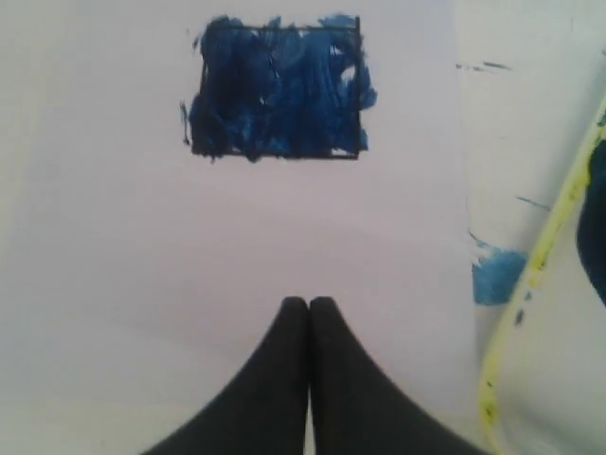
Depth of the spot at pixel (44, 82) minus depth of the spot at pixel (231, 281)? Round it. About 4 cm further away.
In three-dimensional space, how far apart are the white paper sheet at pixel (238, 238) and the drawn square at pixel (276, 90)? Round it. My estimate is 8 cm.
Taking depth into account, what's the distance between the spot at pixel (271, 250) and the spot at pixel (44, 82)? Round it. Somewhere around 16 cm.
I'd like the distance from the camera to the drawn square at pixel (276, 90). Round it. The drawn square at pixel (276, 90) sits about 25 cm away.
